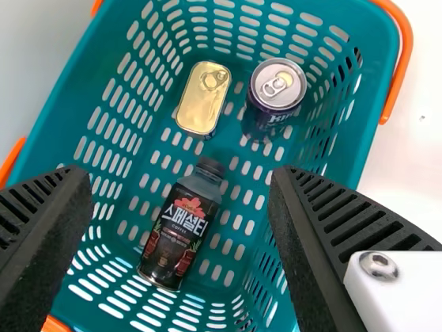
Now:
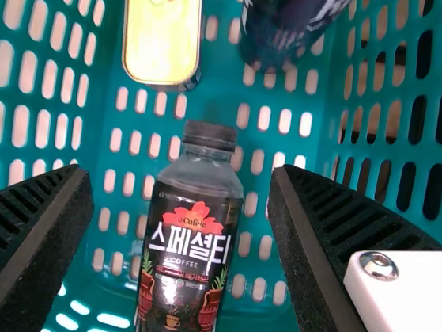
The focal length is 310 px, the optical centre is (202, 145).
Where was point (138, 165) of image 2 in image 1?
[164, 175]
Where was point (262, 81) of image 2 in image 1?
[251, 146]
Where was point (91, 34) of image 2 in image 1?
[161, 95]
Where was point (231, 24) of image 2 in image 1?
[240, 109]
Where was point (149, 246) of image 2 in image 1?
[162, 216]
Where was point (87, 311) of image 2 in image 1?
[109, 252]
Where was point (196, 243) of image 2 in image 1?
[188, 220]
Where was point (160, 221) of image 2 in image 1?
[172, 203]
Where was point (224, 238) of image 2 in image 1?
[204, 221]
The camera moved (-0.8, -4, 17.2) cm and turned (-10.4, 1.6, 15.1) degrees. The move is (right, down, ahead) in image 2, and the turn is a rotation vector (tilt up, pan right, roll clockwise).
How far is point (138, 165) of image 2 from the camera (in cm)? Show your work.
In image 1: (164, 175)
Lens distortion: small
With the camera's turn undone = (164, 175) rotated by (10.4, -1.6, -15.1) degrees = (157, 129)
Parallax in y = 129 - 165 = -36 px
Pixels from centre = 129 - 145 = -16 px
Depth = (focal length * move down - pixels from centre * move ahead) / parallax = (310 * (-4) - (-16) * 17.2) / (-36) = (-1240 - (-275.2)) / (-36) = -964.8 / (-36) = 26.8 cm
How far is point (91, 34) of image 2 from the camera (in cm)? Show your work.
In image 1: (161, 95)
Lens distortion: small
With the camera's turn undone = (161, 95) rotated by (10.4, -1.6, -15.1) degrees = (130, 50)
Parallax in x = 130 - 91 = 39 px
Pixels from centre = 130 - 202 = -72 px
Depth = (focal length * move right - pixels from centre * move ahead) / parallax = (310 * (-0.8) - (-72) * 17.2) / 39 = (-248 - (-1238.4)) / 39 = 990.4 / 39 = 25.4 cm
